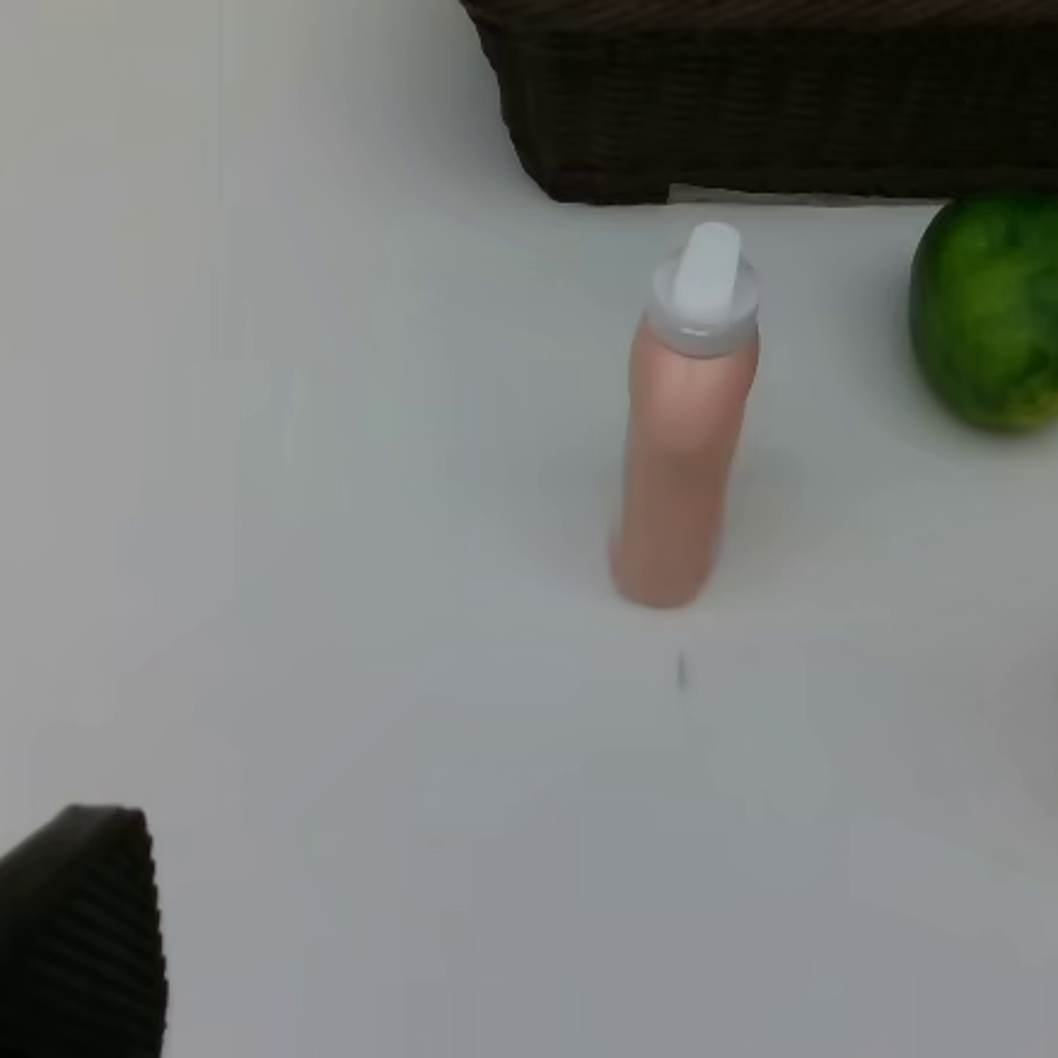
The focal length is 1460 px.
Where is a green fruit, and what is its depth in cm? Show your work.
Location: (1013, 310)
Edge pixels: (1014, 194), (1014, 433)
Size in pixels = 433 - 194 = 239 px
True size ≈ 7.5 cm
Distance from the camera = focal length × true size / size in pixels = 1460 × 7.5 / 239 = 45.8 cm
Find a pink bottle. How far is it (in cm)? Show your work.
Location: (682, 455)
Edge pixels: (631, 403), (742, 427)
Size in pixels = √((742 - 631)² + (427 - 403)²) = 114 px
True size ≈ 2.9 cm
Distance from the camera = focal length × true size / size in pixels = 1460 × 2.9 / 114 = 37.1 cm
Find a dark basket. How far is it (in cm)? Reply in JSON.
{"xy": [870, 68], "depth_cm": 48.0}
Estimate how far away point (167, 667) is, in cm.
41.2
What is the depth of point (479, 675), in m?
0.417
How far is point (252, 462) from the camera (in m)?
0.456
